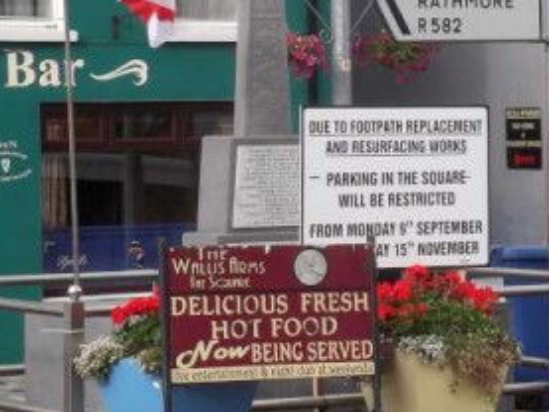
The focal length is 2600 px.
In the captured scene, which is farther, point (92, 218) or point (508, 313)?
point (92, 218)

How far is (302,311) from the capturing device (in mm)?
13841

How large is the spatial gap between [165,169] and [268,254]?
12109 millimetres

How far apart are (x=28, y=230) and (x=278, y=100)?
360 inches

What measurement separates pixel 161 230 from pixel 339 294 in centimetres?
1205

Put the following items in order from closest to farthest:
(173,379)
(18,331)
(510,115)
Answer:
(173,379), (510,115), (18,331)

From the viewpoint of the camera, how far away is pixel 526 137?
1927 cm

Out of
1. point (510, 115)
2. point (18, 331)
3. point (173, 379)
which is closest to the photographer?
point (173, 379)

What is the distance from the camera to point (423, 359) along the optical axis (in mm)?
14143

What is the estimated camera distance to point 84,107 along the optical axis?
83.4 feet

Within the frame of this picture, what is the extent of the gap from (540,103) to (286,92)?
11.0 metres

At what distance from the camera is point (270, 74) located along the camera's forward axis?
16.0m

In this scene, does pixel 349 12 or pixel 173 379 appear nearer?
pixel 173 379

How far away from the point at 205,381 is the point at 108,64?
480 inches

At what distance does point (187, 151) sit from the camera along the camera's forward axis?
25.9 metres

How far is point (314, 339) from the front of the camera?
1385 cm

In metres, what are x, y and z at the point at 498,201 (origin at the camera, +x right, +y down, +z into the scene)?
(2.36, -0.05, 27.41)

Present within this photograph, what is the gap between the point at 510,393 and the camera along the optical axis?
15.1 meters

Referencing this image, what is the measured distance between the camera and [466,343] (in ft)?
46.4

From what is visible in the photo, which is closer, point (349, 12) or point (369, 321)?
point (369, 321)

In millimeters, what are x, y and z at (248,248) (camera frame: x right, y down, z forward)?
(-136, 224, 13725)

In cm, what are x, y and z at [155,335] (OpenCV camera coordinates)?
(-62, 68, 1363)

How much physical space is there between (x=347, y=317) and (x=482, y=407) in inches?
39.0
